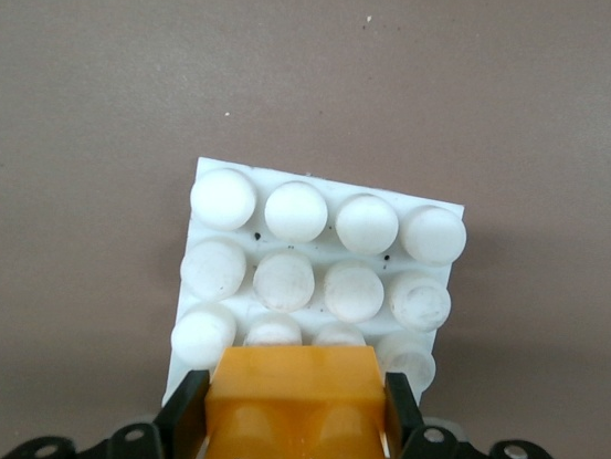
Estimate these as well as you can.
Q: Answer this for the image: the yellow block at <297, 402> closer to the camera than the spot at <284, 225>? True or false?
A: true
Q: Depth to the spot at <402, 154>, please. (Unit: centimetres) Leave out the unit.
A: 20.5
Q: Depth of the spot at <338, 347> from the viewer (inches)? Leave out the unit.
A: 6.8
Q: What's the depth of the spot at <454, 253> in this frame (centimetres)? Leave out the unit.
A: 18.7
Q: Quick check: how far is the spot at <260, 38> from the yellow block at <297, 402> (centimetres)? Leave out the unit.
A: 15.5
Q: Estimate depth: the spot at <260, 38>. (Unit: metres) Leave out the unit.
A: 0.195
